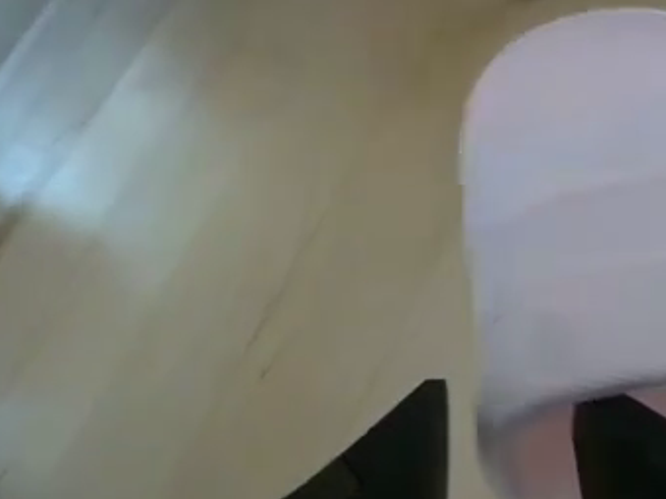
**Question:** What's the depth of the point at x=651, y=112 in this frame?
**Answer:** 5.2 inches.

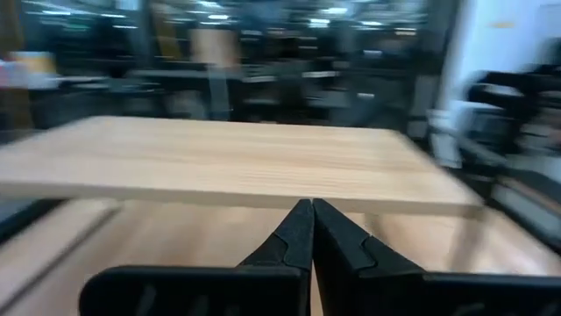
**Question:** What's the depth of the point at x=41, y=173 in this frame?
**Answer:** 8.6 inches.

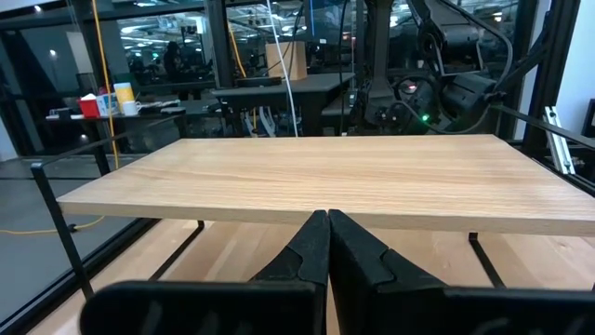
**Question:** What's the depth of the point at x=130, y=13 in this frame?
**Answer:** 124.2 inches.

